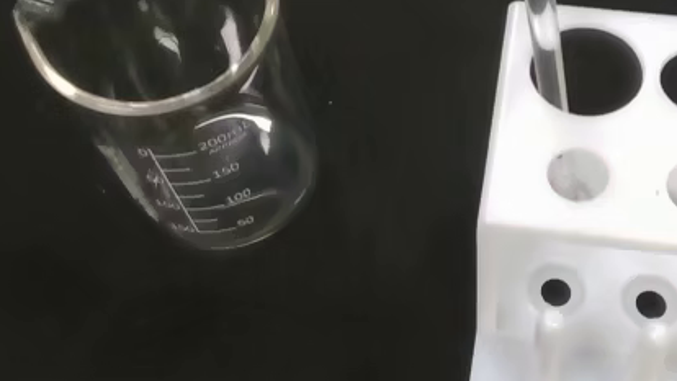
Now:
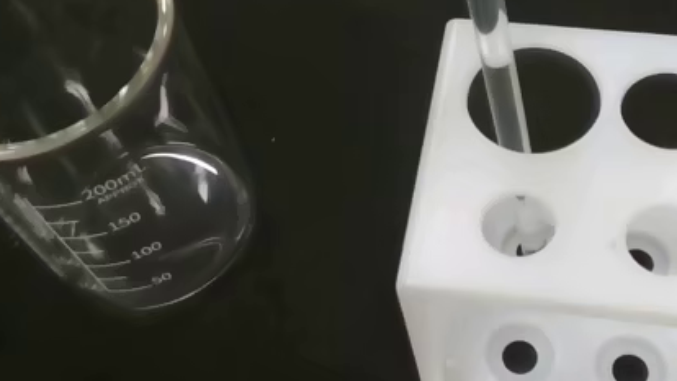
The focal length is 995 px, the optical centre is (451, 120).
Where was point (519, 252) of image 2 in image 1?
[578, 198]
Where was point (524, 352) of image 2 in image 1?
[559, 288]
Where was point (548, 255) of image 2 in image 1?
[604, 200]
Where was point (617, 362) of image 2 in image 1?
[639, 297]
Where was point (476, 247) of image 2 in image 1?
[544, 192]
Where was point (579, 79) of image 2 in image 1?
[622, 54]
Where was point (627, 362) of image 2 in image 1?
[647, 297]
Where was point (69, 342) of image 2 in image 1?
[159, 277]
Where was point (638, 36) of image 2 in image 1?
[673, 18]
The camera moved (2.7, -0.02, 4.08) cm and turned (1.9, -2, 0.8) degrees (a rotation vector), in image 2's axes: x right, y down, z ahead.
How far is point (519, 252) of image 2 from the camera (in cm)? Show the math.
Match in image 1: (578, 198)
Lens distortion: small
With the camera's turn undone = (578, 198) rotated by (-1.9, 2, -0.8) degrees = (615, 230)
Shift in x = 615 - 519 = 96 px
Pixels from centre = 615 - 451 = 164 px
Depth = (focal length * move right - pixels from centre * move ahead) / shift = (995 * 2.7 - 164 * 4.08) / 96 = (2686.5 - 669.12) / 96 = 2017.38 / 96 = 21.0 cm
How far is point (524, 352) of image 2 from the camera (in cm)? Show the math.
Match in image 1: (559, 288)
Lens distortion: small
With the camera's turn undone = (559, 288) rotated by (-1.9, 2, -0.8) degrees = (598, 321)
Shift in x = 598 - 524 = 74 px
Pixels from centre = 598 - 451 = 147 px
Depth = (focal length * move right - pixels from centre * move ahead) / shift = (995 * 2.7 - 147 * 4.08) / 74 = (2686.5 - 599.76) / 74 = 2086.74 / 74 = 28.2 cm
